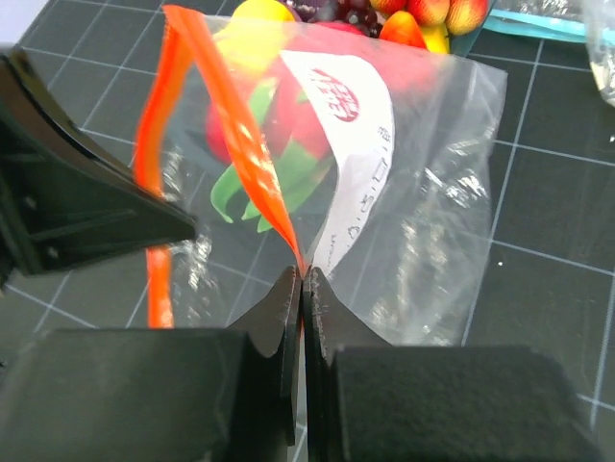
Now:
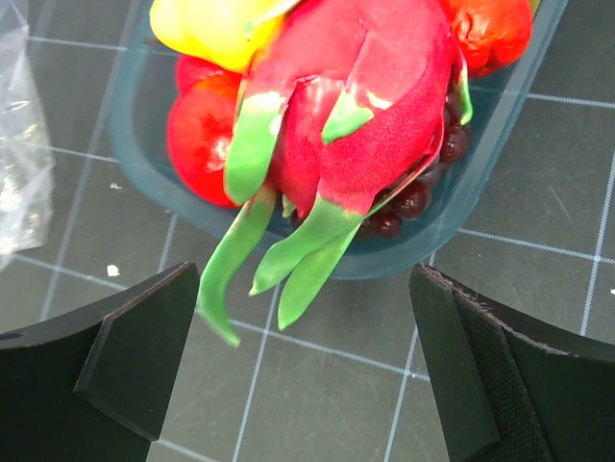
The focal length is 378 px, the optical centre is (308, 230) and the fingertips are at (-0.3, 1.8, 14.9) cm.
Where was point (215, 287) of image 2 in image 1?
[221, 196]
